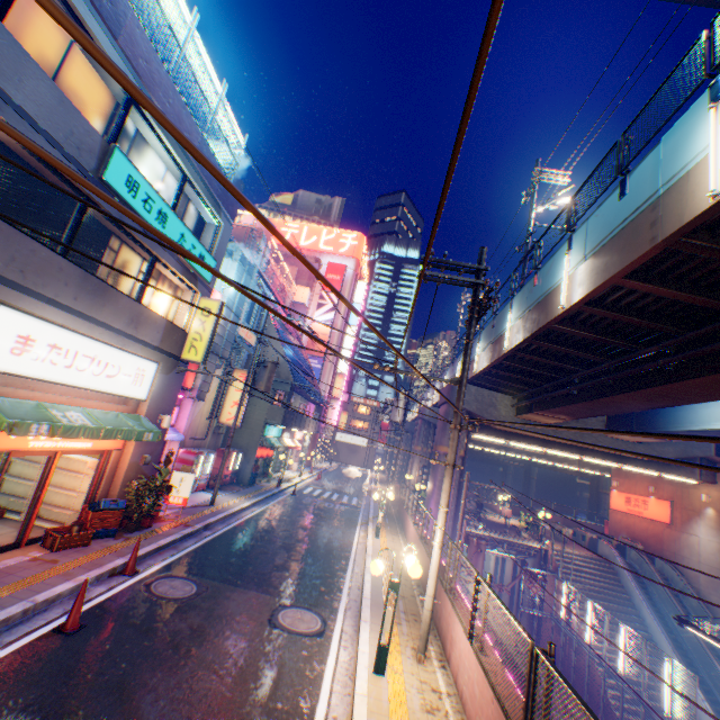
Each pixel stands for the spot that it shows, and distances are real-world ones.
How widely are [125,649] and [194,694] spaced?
168cm

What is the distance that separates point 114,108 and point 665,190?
42.9 feet

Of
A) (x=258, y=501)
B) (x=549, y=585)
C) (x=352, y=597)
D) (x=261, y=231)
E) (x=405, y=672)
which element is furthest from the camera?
(x=261, y=231)

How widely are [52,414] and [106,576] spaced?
412 centimetres

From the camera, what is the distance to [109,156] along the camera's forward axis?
8.60 m

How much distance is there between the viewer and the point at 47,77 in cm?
700

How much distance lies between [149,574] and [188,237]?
10.1m

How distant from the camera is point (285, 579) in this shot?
10.8 metres

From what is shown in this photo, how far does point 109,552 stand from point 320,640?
6075mm

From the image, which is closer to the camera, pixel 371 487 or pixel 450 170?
pixel 450 170

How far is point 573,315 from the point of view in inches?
470

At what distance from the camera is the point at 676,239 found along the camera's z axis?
709 cm

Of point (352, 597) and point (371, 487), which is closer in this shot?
point (352, 597)

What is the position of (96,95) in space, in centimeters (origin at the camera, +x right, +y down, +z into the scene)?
(-638, -640, 870)

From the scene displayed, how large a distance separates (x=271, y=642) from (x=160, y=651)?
2.14m

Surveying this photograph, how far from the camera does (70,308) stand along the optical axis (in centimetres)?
845

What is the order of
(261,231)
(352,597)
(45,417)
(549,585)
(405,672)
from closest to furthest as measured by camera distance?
(405,672)
(45,417)
(352,597)
(549,585)
(261,231)

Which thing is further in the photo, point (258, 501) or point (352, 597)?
point (258, 501)

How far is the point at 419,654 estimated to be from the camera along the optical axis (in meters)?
7.72

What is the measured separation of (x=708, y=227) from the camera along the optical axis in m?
7.11

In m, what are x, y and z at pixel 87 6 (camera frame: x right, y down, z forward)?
(-5.67, -7.35, 7.48)

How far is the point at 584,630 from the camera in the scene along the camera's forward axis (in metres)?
19.6

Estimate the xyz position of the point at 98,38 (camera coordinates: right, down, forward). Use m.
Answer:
(-5.70, -7.00, 7.85)
